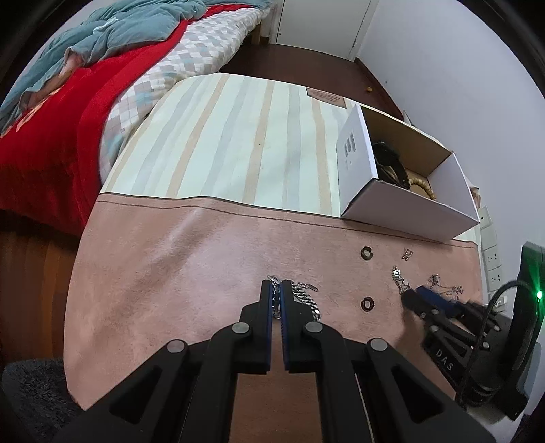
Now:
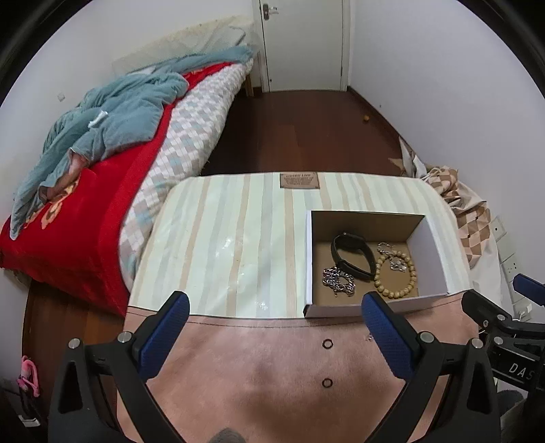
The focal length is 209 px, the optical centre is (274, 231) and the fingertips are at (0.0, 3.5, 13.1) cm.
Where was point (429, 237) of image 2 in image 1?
[457, 171]
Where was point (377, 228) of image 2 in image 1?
[409, 150]
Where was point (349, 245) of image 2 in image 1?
[380, 160]
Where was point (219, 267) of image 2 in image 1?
[236, 148]
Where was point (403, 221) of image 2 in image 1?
[434, 150]
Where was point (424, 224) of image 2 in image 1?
[451, 160]
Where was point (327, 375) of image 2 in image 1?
[366, 294]
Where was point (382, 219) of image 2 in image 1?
[418, 139]
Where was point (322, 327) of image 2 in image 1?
[359, 233]
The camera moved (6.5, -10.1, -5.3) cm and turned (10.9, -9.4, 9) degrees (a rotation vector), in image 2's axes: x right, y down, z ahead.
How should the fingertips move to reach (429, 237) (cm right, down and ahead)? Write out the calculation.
Match in image 1: (457, 171)
Lens distortion: too large to triangulate
Estimated depth ≈ 23.2 cm
Right of the camera ≈ 21.6 cm
Down from the camera ≈ 0.9 cm
Offset = (right, down, depth) - fingertips = (21.6, 0.9, 23.2) - (0.0, 3.5, 13.1) = (21.6, -2.6, 10.1) cm
Between the fingers? no
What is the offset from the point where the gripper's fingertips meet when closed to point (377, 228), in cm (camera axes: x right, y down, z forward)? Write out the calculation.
Match in image 1: (409, 150)
Lens distortion: too large to triangulate
Estimated depth ≈ 27.7 cm
Right of the camera ≈ 14.9 cm
Down from the camera ≈ -0.4 cm
Offset = (right, down, depth) - fingertips = (14.9, -0.4, 27.7) - (0.0, 3.5, 13.1) = (14.9, -3.9, 14.6) cm
Between the fingers? no
